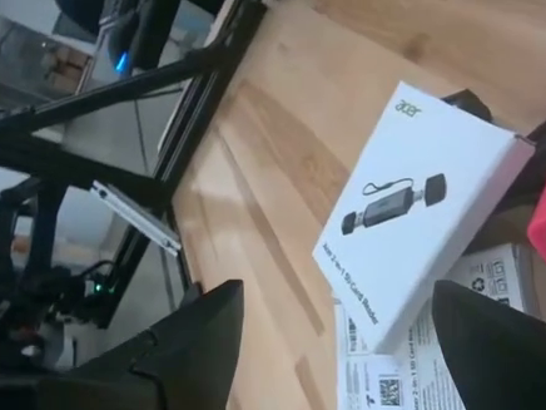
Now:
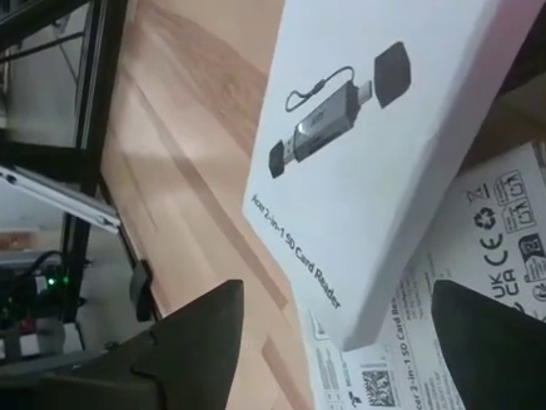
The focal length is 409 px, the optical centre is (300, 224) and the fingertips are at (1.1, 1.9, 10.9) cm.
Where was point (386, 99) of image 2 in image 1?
[429, 202]
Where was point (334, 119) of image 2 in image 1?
[395, 207]
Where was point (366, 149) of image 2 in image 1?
[412, 228]
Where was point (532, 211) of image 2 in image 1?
[507, 284]
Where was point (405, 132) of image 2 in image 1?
[437, 222]
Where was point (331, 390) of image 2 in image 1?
[352, 394]
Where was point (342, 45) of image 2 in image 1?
[408, 164]
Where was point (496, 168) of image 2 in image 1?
[489, 255]
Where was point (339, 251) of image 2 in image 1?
[383, 287]
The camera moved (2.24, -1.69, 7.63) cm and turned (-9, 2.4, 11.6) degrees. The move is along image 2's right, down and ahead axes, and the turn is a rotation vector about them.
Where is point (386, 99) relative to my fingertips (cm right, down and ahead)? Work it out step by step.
In image 1: (429, 202)
Lens distortion: small
Without the rotation = (429, 202) rotated by (9, -2.4, -11.6) degrees = (400, 113)
Parallax in x = 400 - 386 = 14 px
Pixels from centre = 400 - 300 = 100 px
Depth = (focal length * move right - pixels from centre * move ahead) / parallax = (409 * 2.24 - 100 * 7.63) / 14 = (916.16 - 763) / 14 = 153.16 / 14 = 10.9 cm
Right of the camera = (x - centre x) * depth / focal length = (386 - 300) * 10.9 / 409 = 2.3 cm
Down from the camera = (y - centre y) * depth / focal length = (99 - 224) * 10.9 / 409 = -3.3 cm
From the fingertips = (right, down, depth) - fingertips = (2.3, -3.3, 10.9) - (1.1, 1.9, 10.9) = (1.2, -5.2, 0.0) cm
Between the fingers? no
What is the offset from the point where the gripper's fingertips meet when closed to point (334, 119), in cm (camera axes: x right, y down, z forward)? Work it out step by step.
In image 1: (395, 207)
Lens distortion: small
Without the rotation = (395, 207) rotated by (9, -2.4, -11.6) degrees = (367, 125)
Parallax in x = 367 - 334 = 33 px
Pixels from centre = 367 - 300 = 67 px
Depth = (focal length * move right - pixels from centre * move ahead) / parallax = (409 * 2.24 - 67 * 7.63) / 33 = (916.16 - 511.21) / 33 = 404.95 / 33 = 12.3 cm
Right of the camera = (x - centre x) * depth / focal length = (334 - 300) * 12.3 / 409 = 1.0 cm
Down from the camera = (y - centre y) * depth / focal length = (119 - 224) * 12.3 / 409 = -3.2 cm
From the fingertips = (right, down, depth) - fingertips = (1.0, -3.2, 12.3) - (1.1, 1.9, 10.9) = (-0.1, -5.1, 1.4) cm
Between the fingers? no
